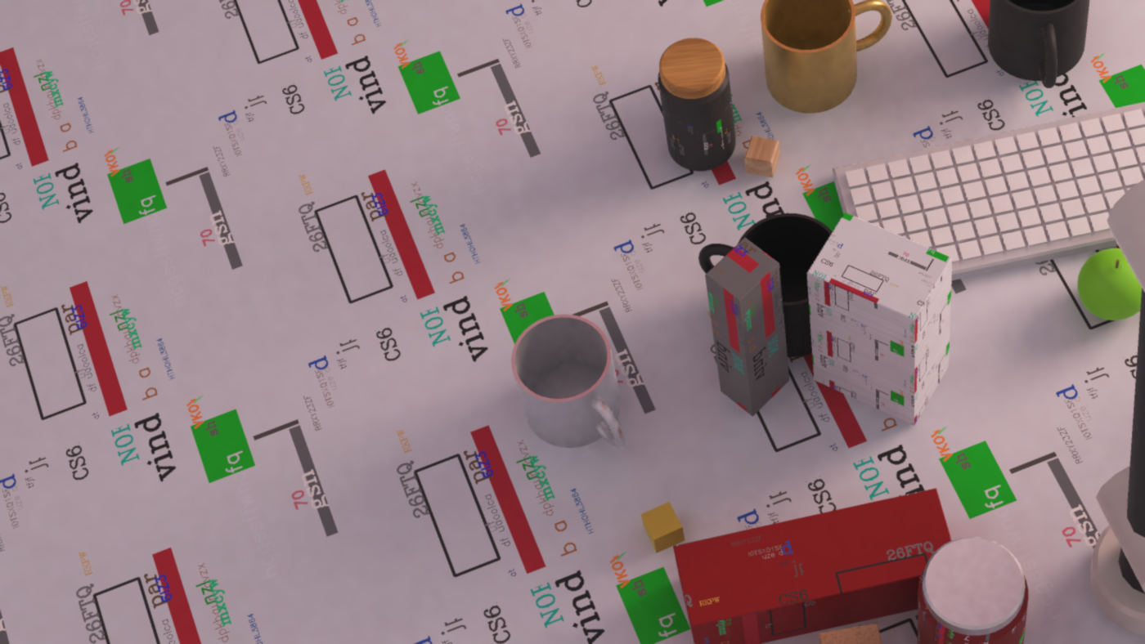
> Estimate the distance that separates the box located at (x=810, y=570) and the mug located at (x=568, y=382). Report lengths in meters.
Roughly 0.29 m
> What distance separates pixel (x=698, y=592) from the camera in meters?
Roughly 1.91 m
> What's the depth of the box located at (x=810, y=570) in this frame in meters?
Roughly 1.91 m
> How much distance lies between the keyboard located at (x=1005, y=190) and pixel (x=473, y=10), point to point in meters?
Roughly 0.53 m
